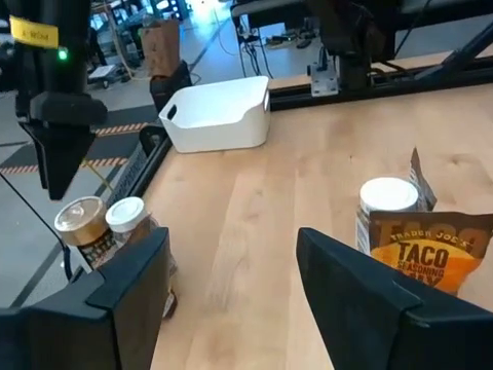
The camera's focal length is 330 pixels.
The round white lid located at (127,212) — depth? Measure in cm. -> 35.9 centimeters from the camera.
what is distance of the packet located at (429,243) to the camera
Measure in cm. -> Around 25.3 centimeters.
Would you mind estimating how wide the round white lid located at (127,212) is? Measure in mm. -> It's about 41 millimeters across.
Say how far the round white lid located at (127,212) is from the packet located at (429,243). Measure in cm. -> Looks like 27.7 centimeters.
